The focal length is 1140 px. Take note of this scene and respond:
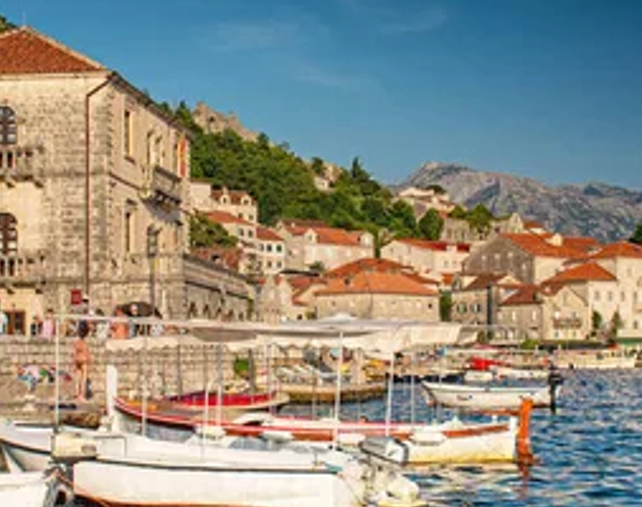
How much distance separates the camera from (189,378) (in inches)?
1409

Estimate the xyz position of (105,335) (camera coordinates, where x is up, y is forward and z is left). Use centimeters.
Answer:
(-253, 3461, 662)

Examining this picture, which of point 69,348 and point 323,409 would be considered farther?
point 323,409

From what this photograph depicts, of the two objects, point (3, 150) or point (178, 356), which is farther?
point (3, 150)

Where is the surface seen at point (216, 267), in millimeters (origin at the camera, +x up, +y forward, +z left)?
(-585, 47193, 4331)

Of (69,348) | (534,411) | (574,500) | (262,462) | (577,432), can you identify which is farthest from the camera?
(534,411)

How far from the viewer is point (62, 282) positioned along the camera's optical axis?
3965cm

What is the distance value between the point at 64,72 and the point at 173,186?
26.1 ft

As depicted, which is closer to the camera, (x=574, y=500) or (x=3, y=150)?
(x=574, y=500)

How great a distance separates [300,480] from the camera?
17802 mm

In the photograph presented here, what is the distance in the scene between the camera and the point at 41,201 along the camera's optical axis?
40222mm

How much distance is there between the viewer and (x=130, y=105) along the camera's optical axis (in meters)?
42.5

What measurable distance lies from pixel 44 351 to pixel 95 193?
33.7 ft

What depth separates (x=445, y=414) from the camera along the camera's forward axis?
4358cm

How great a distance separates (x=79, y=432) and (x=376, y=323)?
7.09 metres

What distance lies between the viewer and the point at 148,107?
44537mm

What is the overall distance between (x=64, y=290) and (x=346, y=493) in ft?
78.5

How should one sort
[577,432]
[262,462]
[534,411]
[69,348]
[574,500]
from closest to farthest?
1. [262,462]
2. [574,500]
3. [69,348]
4. [577,432]
5. [534,411]

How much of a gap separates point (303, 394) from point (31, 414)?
24117 mm

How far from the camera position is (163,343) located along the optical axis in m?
33.6

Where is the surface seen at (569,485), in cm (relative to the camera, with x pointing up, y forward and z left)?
(-474, 2359, -504)

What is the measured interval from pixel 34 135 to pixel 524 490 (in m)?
24.4

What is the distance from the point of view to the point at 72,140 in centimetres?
4010
